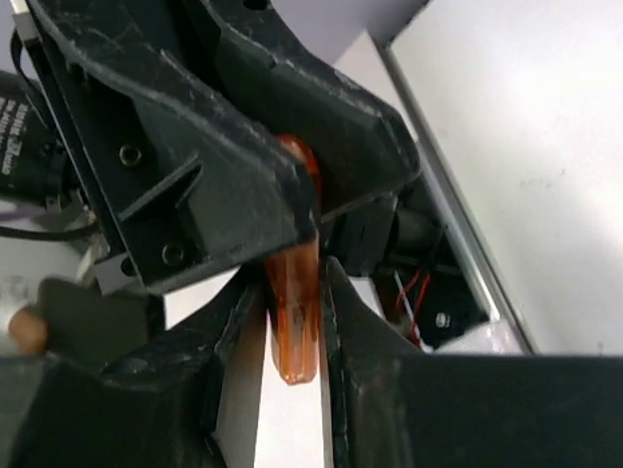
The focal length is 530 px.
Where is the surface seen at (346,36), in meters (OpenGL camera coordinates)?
(0.045, 0.250, -0.650)

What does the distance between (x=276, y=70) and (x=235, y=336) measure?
0.055 m

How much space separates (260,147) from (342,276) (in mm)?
46

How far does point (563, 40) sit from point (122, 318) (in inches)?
68.88

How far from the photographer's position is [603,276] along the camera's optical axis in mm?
389

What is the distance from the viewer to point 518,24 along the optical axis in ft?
1.583

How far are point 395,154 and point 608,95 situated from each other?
405mm

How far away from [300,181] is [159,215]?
69 millimetres

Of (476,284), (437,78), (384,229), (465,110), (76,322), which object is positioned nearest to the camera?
(384,229)

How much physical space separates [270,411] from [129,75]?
0.617 meters

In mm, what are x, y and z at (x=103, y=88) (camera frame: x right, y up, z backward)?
(-56, 39, -139)

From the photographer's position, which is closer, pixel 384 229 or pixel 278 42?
pixel 278 42

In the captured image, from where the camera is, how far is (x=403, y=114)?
0.567 metres

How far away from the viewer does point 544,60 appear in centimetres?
45.5

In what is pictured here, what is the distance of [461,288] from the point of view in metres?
0.475

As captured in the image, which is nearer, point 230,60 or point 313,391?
point 230,60

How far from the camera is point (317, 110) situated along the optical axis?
3.88 inches

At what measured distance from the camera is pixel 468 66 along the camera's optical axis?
1.712ft

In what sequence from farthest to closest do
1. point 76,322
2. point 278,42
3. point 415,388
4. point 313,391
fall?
point 76,322 → point 313,391 → point 278,42 → point 415,388

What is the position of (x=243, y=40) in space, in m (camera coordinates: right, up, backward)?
(-0.016, 0.044, -0.118)

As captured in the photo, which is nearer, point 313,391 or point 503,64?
point 503,64

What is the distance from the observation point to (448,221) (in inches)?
19.51

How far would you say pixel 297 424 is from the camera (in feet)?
2.058
